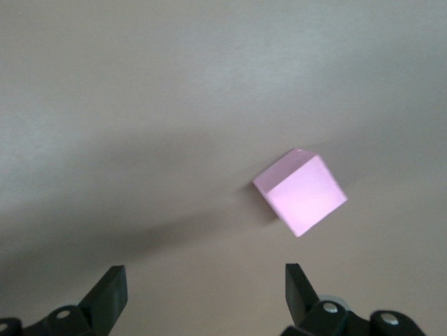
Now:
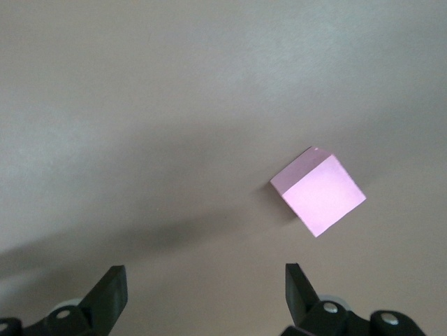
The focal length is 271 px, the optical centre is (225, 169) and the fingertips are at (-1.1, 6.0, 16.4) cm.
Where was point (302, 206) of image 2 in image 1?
[284, 206]
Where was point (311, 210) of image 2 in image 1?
[294, 210]
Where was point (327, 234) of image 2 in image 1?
[309, 233]
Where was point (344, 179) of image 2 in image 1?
[327, 180]
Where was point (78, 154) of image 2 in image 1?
[59, 154]
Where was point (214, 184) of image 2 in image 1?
[196, 183]
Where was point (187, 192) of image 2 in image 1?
[168, 192]
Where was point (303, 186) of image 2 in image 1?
[286, 186]
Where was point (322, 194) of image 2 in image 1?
[305, 194]
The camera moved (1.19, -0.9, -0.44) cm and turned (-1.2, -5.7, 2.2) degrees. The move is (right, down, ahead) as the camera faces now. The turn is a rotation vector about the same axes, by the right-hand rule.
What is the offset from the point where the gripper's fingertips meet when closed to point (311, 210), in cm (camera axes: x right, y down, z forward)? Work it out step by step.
In image 1: (294, 210)
Lens distortion: small
Without the rotation = (294, 210) rotated by (1.2, 5.7, -2.2) degrees = (325, 202)
Disparity in x = 325 - 311 = 14 px
Pixels from centre = 325 - 225 = 100 px
Depth = (focal length · move right - pixels from centre · move ahead) / disparity = (271 · 1.19 - 100 · (-0.44)) / 14 = (322.49 - (-44)) / 14 = 366.49 / 14 = 26.2 cm
Right of the camera = (x - centre x) · depth / focal length = (311 - 225) · 26.2 / 271 = 8.3 cm
Down from the camera = (y - centre y) · depth / focal length = (210 - 169) · 26.2 / 271 = 4.0 cm
Offset = (right, down, depth) - fingertips = (8.3, 4.0, 26.2) - (-1.1, 6.0, 16.4) = (9.4, -2.0, 9.8) cm
Between the fingers? no
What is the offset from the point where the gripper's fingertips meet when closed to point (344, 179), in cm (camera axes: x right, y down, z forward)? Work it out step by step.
In image 1: (327, 180)
Lens distortion: small
Without the rotation = (327, 180) rotated by (1.2, 5.7, -2.2) degrees = (359, 170)
Disparity in x = 359 - 344 = 15 px
Pixels from centre = 359 - 225 = 134 px
Depth = (focal length · move right - pixels from centre · move ahead) / disparity = (271 · 1.19 - 134 · (-0.44)) / 15 = (322.49 - (-58.96)) / 15 = 381.45 / 15 = 25.4 cm
Right of the camera ≈ 11.3 cm
Down from the camera ≈ 1.0 cm
Offset = (right, down, depth) - fingertips = (11.3, 1.0, 25.4) - (-1.1, 6.0, 16.4) = (12.4, -5.0, 9.0) cm
Between the fingers? no
